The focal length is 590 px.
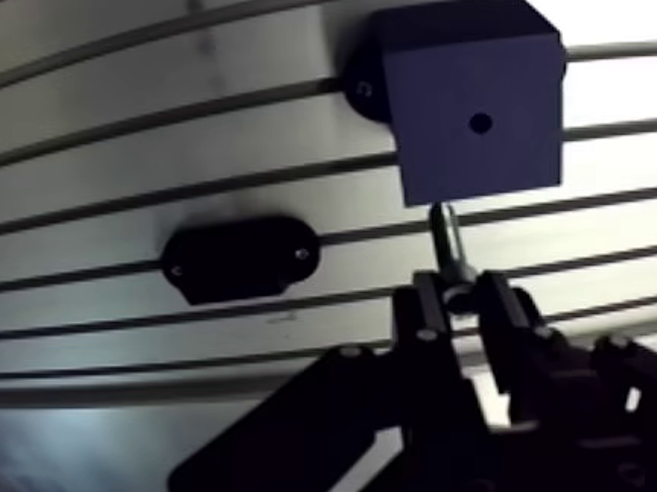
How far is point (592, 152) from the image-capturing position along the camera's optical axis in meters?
0.319

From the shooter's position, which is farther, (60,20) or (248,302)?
(248,302)

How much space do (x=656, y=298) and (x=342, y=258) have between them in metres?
0.243

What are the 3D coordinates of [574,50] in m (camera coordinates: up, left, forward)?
(0.107, -0.134, 0.288)

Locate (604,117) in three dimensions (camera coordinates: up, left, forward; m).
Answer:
(0.074, -0.159, 0.304)

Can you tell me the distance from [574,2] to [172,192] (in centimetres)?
25.8

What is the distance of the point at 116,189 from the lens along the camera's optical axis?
0.343 meters

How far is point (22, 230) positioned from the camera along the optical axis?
0.367m

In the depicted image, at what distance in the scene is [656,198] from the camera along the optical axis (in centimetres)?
33.8

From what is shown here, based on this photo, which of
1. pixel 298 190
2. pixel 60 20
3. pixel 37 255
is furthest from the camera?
pixel 37 255

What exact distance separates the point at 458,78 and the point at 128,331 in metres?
0.312

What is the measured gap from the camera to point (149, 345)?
0.430 meters

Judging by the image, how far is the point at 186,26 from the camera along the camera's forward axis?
0.288 m

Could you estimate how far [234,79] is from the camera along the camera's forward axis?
0.984 feet

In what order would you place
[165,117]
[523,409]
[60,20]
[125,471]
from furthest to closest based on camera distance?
[125,471]
[165,117]
[60,20]
[523,409]

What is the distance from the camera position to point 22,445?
1.692 ft

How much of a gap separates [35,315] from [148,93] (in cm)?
22.0

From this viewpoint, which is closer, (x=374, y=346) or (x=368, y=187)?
(x=368, y=187)

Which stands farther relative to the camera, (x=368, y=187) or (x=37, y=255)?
(x=37, y=255)

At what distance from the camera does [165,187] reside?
34.2 centimetres

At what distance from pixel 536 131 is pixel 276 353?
0.269 m

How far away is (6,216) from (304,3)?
0.808 feet

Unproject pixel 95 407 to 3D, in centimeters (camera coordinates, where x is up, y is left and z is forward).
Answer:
(-14.0, 20.3, 46.4)
